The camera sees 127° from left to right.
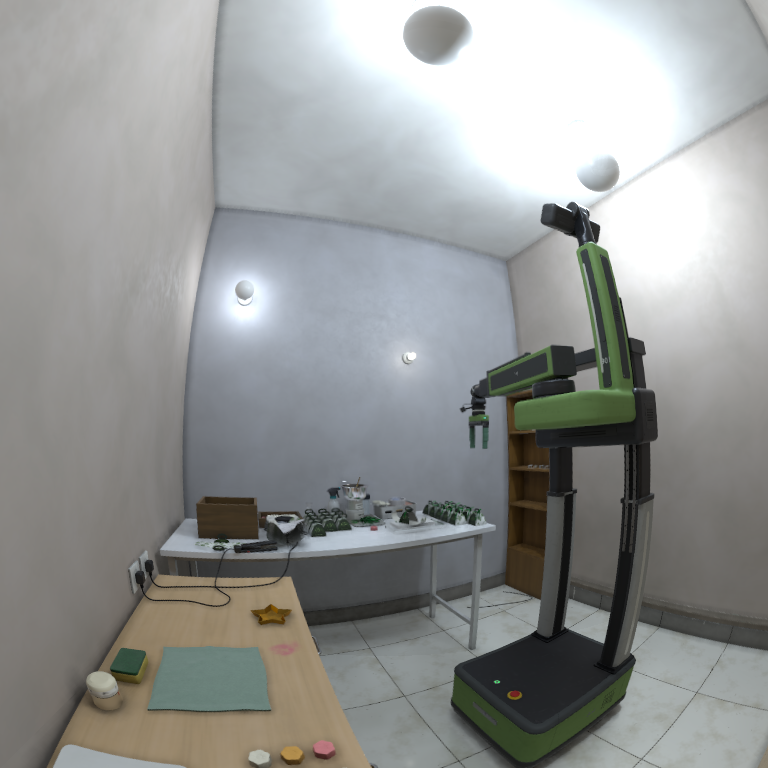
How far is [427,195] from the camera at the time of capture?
1.911 m

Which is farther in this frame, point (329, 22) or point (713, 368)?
point (713, 368)

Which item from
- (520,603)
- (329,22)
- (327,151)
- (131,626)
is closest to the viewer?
(131,626)

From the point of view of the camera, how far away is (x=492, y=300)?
2.553 m

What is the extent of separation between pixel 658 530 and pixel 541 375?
4.306 ft

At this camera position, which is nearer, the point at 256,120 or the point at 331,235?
the point at 256,120

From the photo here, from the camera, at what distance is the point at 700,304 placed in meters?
1.187

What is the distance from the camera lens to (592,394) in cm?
78.2

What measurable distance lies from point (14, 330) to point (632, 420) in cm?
140.6

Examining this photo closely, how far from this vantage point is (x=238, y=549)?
107.7cm

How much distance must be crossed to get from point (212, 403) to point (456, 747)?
76.78 inches

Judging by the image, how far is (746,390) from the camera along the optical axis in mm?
954

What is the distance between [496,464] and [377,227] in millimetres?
1875

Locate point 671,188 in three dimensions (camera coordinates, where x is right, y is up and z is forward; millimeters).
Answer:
(1602, 1089, 1233)

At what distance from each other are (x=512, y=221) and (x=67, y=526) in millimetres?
2678

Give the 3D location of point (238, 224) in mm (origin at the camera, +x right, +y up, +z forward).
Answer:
(-929, 1019, 1918)

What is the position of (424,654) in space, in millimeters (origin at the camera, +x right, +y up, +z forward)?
(207, -1386, 1389)

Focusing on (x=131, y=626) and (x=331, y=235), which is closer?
(x=131, y=626)

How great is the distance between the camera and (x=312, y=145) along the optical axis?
1466 mm

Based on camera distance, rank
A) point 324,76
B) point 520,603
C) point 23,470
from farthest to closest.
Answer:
point 520,603
point 324,76
point 23,470

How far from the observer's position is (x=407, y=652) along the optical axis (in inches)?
55.79

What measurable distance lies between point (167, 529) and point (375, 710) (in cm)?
116.0

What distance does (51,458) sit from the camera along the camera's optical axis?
0.414 metres
